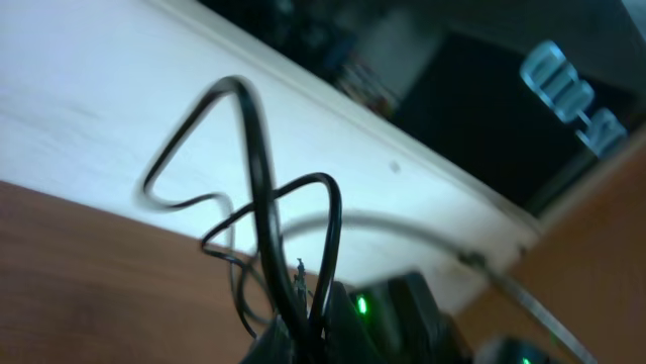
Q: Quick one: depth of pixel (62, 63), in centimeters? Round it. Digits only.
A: 44
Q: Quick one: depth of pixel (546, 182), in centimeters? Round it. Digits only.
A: 87
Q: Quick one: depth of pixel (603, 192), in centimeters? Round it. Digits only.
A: 83
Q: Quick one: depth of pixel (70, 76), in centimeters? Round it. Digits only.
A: 46
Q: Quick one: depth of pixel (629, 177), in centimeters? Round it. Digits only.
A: 80
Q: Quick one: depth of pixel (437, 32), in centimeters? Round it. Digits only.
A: 60
